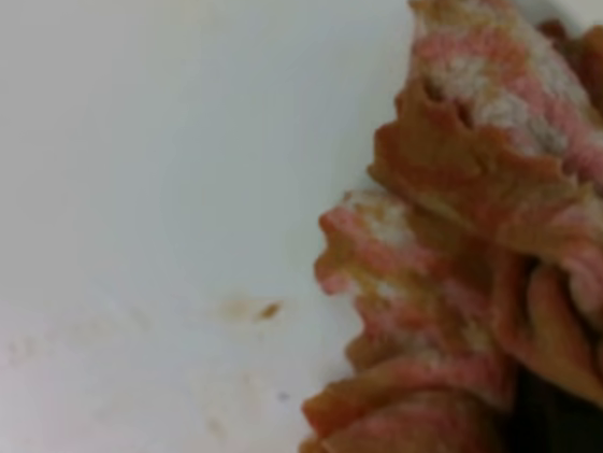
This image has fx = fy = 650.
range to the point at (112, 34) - 17 cm
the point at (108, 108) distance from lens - 16 cm
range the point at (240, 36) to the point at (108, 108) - 4 cm
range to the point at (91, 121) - 16 cm
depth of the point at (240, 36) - 16 cm
